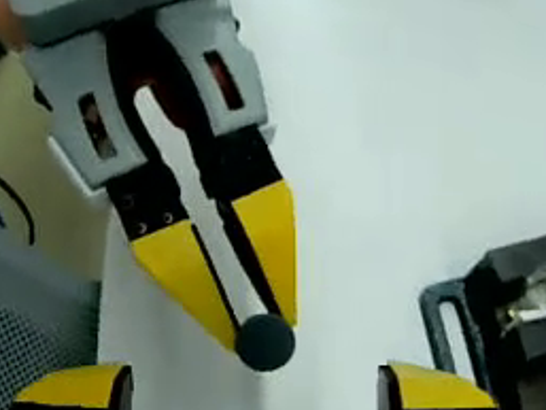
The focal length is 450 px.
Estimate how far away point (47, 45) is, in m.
0.155
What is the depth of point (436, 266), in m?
0.243
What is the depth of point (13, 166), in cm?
138.5
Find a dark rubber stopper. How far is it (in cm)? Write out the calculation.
Pixel: (266, 340)
Edge pixels: (236, 343), (294, 343)
Size in pixels = 294 - 236 = 58 px
Physical size ≈ 1.8 cm
Distance from the camera = focal length × physical size / size in pixels = 450 × 1.8 / 58 = 14.0 cm
